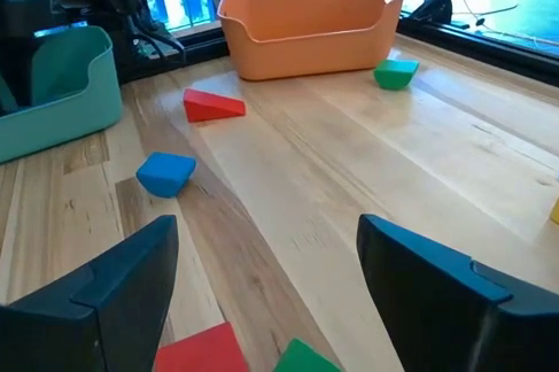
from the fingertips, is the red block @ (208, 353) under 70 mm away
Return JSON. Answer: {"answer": false}
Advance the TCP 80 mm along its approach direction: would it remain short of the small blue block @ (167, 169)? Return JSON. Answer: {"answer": true}
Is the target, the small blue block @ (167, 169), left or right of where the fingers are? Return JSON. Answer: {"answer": "left"}
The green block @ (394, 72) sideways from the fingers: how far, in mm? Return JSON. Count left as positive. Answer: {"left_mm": -145}
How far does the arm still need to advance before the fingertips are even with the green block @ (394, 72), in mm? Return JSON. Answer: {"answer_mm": 285}
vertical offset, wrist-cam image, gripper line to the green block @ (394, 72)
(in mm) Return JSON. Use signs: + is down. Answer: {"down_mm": -12}
